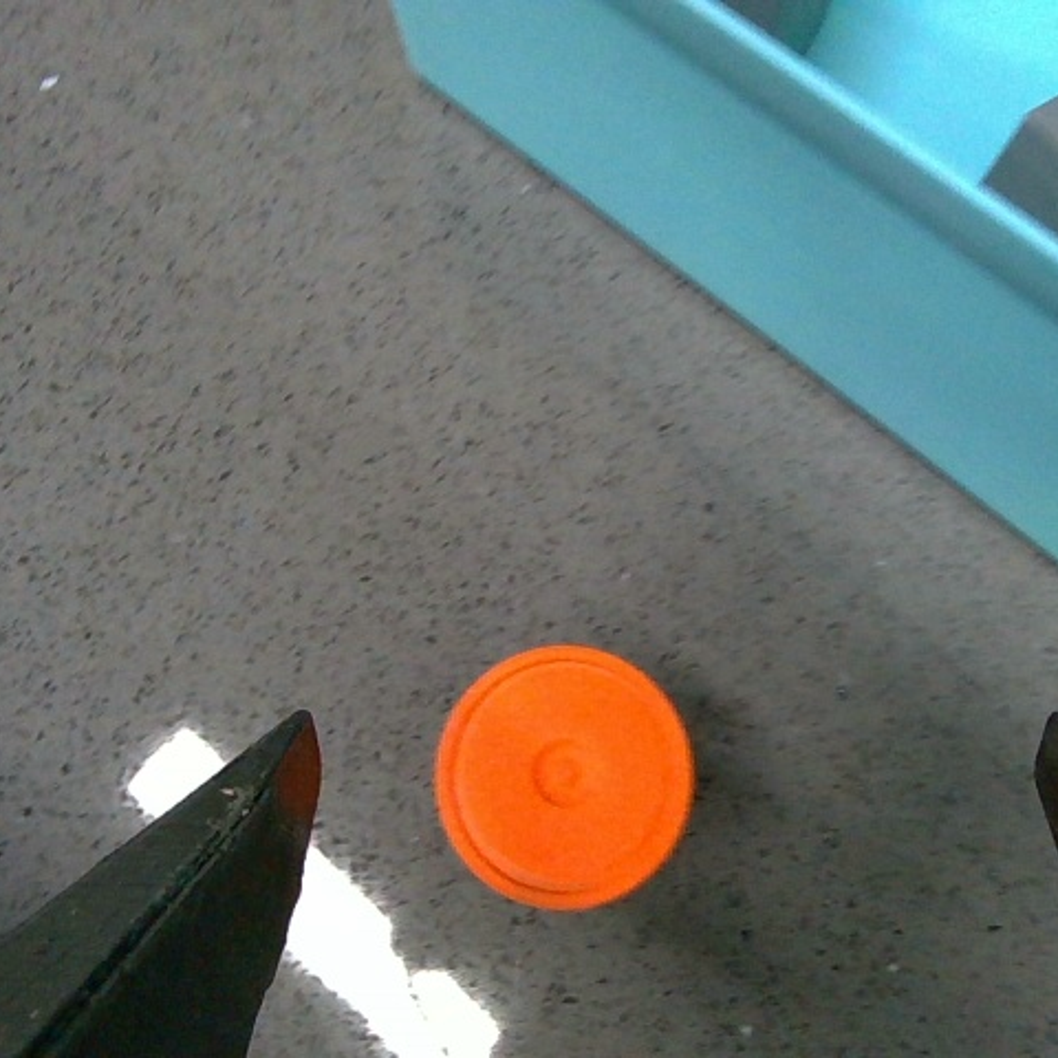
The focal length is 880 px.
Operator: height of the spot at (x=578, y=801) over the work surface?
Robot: around 0.080 m
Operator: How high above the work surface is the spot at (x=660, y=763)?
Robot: around 0.079 m
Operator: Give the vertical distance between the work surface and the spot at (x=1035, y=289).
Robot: around 0.090 m
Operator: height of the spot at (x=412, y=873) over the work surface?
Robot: around 0.000 m
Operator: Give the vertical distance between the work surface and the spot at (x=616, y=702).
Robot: around 0.080 m
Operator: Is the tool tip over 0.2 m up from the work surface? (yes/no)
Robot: no
